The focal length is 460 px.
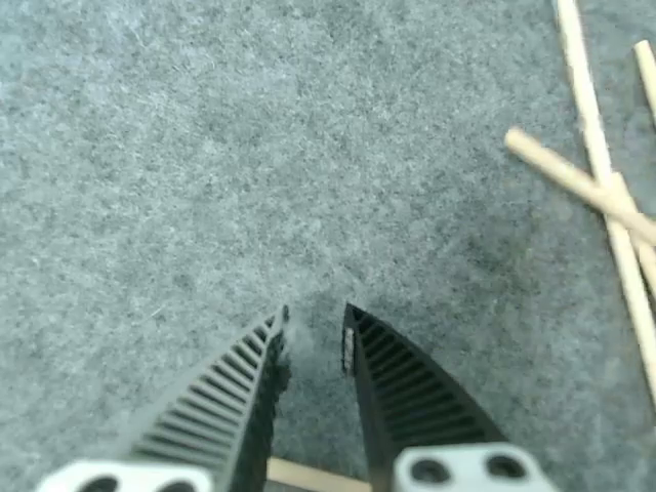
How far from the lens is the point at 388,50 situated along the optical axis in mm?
155

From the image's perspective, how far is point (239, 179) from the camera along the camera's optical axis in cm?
14.3

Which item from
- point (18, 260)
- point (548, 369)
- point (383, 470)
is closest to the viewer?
point (383, 470)

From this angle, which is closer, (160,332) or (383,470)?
(383,470)

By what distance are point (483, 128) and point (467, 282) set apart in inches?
2.07

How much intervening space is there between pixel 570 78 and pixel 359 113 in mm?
78

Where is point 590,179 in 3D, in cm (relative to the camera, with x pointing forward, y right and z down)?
(16.2, 9.2, -2.3)

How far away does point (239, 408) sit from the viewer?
0.091 metres

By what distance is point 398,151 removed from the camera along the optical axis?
0.152 metres

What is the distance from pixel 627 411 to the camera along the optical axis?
0.155 m

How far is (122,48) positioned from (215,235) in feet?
0.212

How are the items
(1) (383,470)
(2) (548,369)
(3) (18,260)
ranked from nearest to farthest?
1. (1) (383,470)
2. (3) (18,260)
3. (2) (548,369)

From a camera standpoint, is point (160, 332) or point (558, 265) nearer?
point (160, 332)

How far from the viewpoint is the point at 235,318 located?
0.456 feet

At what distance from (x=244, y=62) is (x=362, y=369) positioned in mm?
102

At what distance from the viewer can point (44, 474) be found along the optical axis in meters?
0.127

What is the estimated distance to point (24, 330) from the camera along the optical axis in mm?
130

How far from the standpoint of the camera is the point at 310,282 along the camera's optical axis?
0.143 meters

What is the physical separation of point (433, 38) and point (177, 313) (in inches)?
4.83

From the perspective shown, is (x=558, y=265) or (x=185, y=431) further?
(x=558, y=265)

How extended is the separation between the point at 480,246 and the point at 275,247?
0.221ft

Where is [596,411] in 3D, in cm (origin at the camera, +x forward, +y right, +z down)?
(15.3, 8.9, 5.4)

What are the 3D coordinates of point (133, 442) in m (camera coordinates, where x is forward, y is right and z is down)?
(0.081, -0.033, 0.034)
